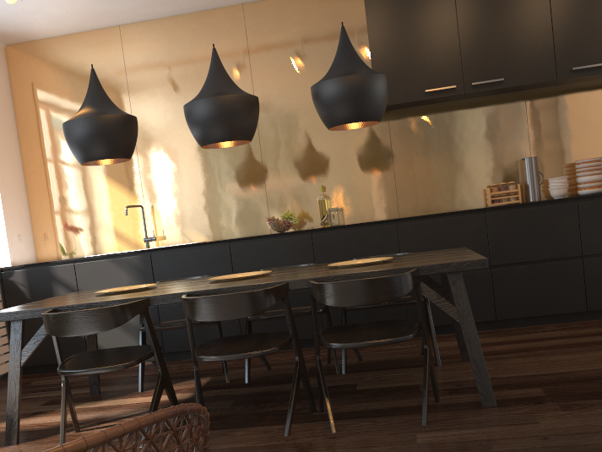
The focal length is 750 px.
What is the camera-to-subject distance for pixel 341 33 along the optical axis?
13.2 ft

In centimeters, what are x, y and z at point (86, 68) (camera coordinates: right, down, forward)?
(-184, -134, 649)

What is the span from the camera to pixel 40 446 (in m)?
3.59

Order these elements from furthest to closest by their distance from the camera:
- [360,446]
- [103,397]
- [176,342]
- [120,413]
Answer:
[176,342] → [103,397] → [120,413] → [360,446]

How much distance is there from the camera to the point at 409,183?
6.16m

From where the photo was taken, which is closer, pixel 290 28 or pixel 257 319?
pixel 257 319

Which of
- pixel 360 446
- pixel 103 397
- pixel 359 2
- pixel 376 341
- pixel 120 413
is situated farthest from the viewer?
pixel 359 2

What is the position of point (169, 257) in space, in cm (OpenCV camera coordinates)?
(-101, 24, 570)

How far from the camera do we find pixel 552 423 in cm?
302

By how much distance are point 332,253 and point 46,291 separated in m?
2.29

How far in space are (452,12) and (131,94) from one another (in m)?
2.71

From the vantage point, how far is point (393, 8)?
5.69 m

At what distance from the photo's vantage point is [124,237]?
6.48 m

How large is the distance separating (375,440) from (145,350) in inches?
50.3

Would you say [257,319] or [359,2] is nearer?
[257,319]

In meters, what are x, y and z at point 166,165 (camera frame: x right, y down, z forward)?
(-1.15, -0.52, 6.42)

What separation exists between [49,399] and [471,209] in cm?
330

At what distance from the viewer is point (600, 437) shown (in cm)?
279

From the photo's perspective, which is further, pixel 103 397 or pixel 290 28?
pixel 290 28

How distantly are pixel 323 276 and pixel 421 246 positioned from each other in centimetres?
213

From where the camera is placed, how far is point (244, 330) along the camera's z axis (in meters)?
5.64

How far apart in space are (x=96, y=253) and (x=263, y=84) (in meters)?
2.05

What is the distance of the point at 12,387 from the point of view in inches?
146
